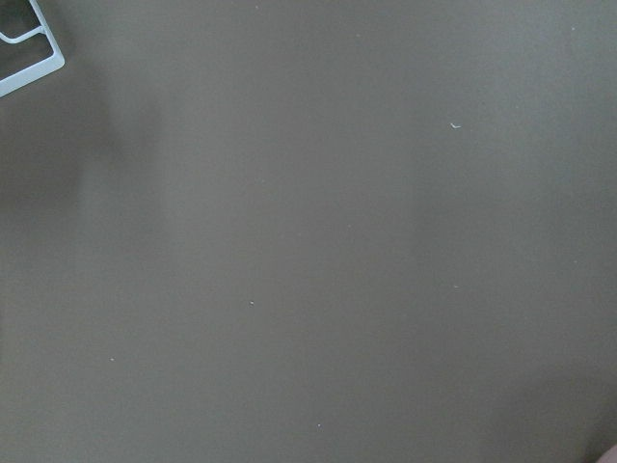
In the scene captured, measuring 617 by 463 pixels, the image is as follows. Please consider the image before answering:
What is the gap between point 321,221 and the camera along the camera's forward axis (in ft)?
1.070

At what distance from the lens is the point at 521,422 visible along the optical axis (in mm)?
312

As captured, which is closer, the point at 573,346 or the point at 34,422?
the point at 34,422

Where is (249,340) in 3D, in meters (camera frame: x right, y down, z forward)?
(-0.041, 0.074, 0.311)

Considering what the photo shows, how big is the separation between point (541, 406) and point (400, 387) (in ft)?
0.330

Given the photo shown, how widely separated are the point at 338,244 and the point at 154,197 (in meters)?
0.137

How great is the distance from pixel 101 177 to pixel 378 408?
0.837 feet

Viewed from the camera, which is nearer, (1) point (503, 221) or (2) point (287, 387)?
(2) point (287, 387)

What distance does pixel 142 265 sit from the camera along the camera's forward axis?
31.5 cm

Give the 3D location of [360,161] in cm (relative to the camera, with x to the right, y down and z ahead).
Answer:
(3.8, -5.4, 33.4)

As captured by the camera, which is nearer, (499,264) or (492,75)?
(499,264)

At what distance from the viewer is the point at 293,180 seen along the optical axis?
33.0 centimetres

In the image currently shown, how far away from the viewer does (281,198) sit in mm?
327

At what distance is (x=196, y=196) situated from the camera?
0.325 m

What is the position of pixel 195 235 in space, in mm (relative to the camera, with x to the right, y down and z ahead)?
(-81, 1, 320)

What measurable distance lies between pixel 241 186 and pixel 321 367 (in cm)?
14.1

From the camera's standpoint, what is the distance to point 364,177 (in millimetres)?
333

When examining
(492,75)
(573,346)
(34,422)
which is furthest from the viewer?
(492,75)

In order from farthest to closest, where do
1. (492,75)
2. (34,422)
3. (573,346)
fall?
(492,75) → (573,346) → (34,422)

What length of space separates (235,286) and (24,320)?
0.145 metres

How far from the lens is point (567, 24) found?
360mm

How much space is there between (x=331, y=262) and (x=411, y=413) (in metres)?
0.117

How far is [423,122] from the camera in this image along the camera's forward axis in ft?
1.120
